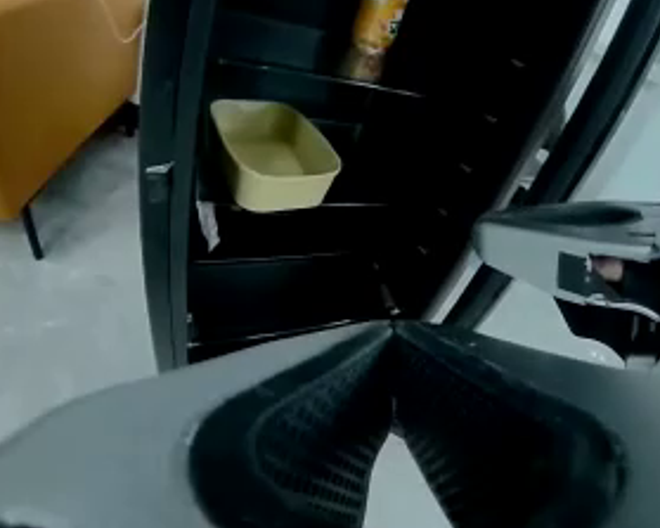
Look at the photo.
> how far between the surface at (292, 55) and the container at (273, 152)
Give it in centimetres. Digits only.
16.5
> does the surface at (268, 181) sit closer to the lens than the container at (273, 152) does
yes
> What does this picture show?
It shows a gripper's view of an open black shelved unit with a pale yellow-green tub and an orange item inside.
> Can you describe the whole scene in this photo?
A dark cabinet with shelves stands open, holding a pale yellow-green rectangular tub and, higher up, an orange cylindrical item. Grey gripper jaws fill the bottom of the view, and another grey gripper-like device is at the right. A brown-orange piece of furniture with dark legs stands on a pale floor at the left.
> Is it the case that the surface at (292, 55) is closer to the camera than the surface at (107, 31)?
yes
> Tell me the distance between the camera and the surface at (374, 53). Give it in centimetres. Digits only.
41.2
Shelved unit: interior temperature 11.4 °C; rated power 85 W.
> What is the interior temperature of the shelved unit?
11.4 °C
